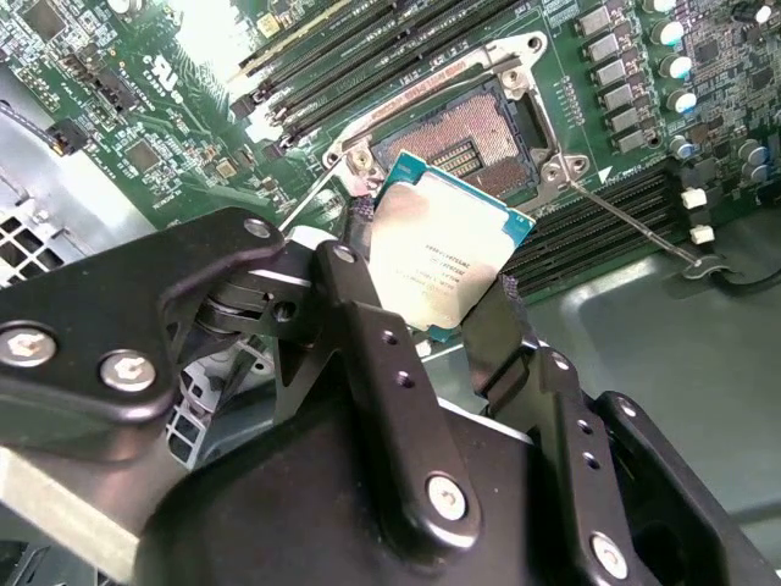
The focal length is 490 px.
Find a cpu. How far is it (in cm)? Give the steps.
Location: (447, 250)
Edges: (373, 218), (492, 283)
Span in pixels = √((492 − 373)² + (283 − 218)²) = 136 px
Real span ≈ 4.3 cm
Depth = focal length × real span ÷ span in pixels = 490 × 4.3 ÷ 136 = 15.5 cm
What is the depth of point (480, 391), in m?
0.14
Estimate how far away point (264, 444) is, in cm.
6.6
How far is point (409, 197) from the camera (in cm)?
14.0
